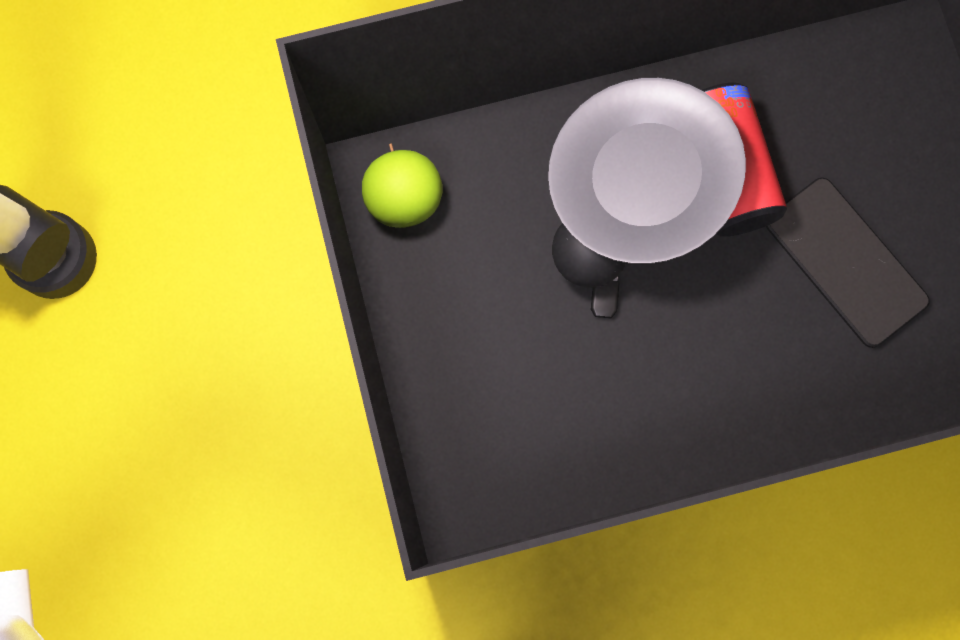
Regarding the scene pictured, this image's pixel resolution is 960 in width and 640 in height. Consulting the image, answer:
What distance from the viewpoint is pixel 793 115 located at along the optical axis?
104.5 centimetres

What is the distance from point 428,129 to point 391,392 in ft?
0.81

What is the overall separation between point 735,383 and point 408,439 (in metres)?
0.29

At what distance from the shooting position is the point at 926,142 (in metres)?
1.04

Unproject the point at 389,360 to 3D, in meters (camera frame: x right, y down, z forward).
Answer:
(-0.080, 0.036, 1.005)

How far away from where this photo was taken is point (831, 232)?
1.02 metres

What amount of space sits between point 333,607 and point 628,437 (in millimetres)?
293

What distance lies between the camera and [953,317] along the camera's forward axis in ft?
3.31

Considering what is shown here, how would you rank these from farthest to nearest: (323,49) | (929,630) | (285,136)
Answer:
1. (285,136)
2. (929,630)
3. (323,49)

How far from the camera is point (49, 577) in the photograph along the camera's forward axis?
97.4 cm

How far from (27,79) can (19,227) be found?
23.1cm

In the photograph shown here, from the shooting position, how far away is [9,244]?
0.90 metres

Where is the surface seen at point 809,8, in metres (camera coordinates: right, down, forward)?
(0.297, -0.281, 1.024)

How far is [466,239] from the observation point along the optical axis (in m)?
1.02

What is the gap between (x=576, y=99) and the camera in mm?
1049

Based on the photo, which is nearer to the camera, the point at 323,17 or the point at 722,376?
the point at 722,376

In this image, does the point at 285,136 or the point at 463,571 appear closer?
the point at 463,571

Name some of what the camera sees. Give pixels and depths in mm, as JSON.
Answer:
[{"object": "plug", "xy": [605, 299], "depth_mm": 1003}, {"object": "phone", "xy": [848, 263], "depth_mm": 1010}]
